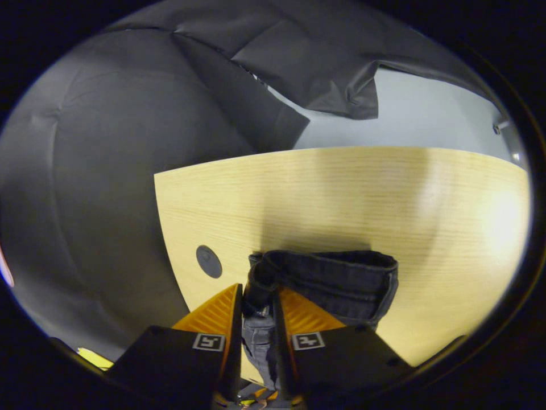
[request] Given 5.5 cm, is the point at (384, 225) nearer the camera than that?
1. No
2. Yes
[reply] 1. No
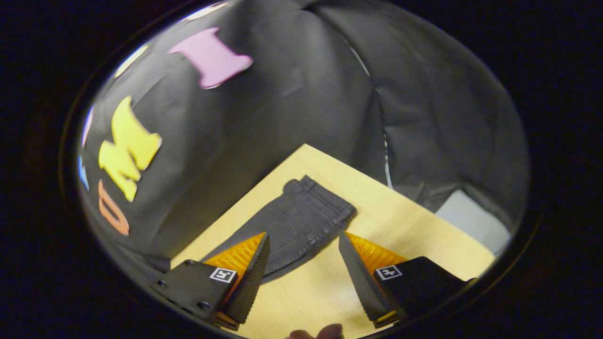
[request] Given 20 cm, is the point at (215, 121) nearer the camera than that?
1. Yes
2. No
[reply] 2. No
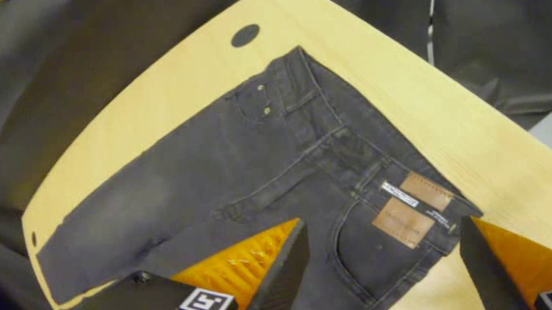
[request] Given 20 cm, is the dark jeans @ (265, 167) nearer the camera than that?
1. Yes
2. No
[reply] 2. No
